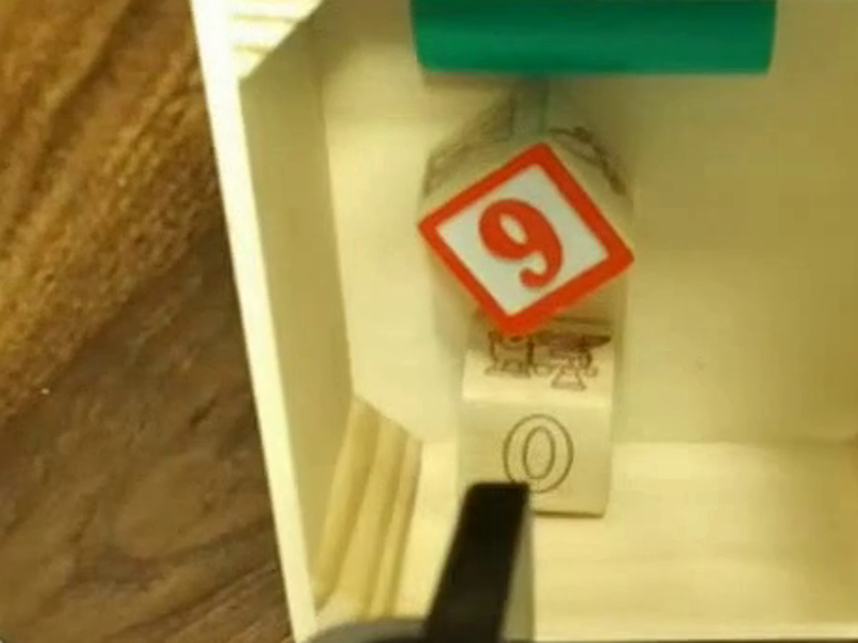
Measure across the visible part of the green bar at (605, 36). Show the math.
Physical span ~ 6.1 cm
Opposite edges: (413, 34), (773, 39)
Apparent span = sqrt((773 - 413)**2 + (39 - 34)**2) = 360 px
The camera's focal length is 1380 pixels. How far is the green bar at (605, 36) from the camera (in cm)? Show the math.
Depth = focal length * physical span / apparent span = 1380 * 6.1 / 360 = 23.4 cm
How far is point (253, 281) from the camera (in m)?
0.211
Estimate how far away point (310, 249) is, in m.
0.246
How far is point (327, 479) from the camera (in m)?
0.262
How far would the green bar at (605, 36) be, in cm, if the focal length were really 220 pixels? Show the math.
Depth = focal length * physical span / apparent span = 220 * 6.1 / 360 = 3.7 cm
